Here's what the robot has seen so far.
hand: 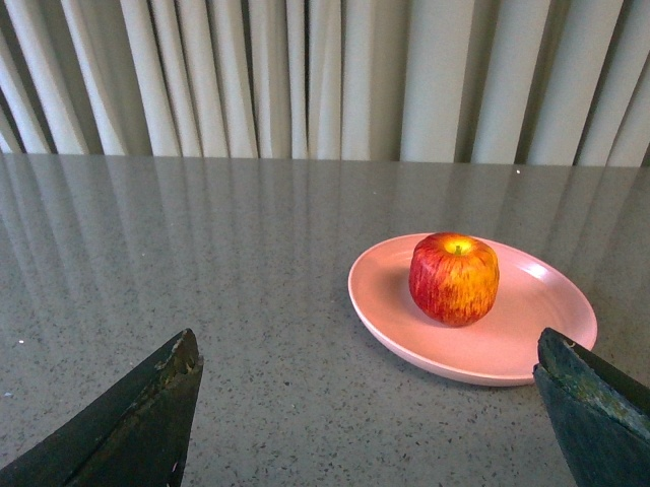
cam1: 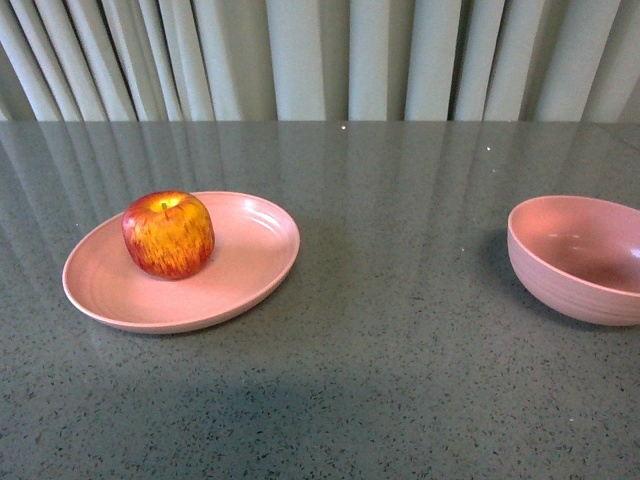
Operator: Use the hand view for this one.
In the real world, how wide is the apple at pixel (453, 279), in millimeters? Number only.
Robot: 67
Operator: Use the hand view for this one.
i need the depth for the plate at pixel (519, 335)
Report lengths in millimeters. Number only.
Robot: 324
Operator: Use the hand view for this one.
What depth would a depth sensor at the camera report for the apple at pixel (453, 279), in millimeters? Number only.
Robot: 296
